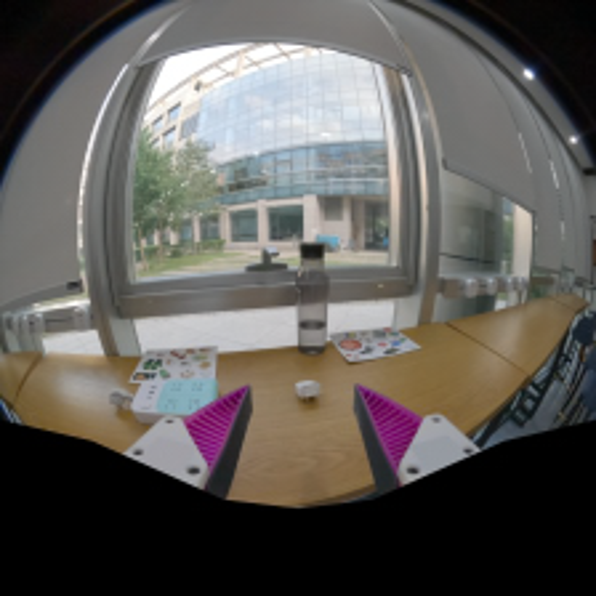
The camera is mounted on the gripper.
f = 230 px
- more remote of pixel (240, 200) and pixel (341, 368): pixel (240, 200)
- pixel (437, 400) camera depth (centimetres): 33.9
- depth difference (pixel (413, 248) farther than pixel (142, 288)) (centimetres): 10.2
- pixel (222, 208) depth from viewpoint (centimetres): 57.2
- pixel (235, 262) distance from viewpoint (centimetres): 61.4
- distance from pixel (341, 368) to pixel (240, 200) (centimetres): 49.0
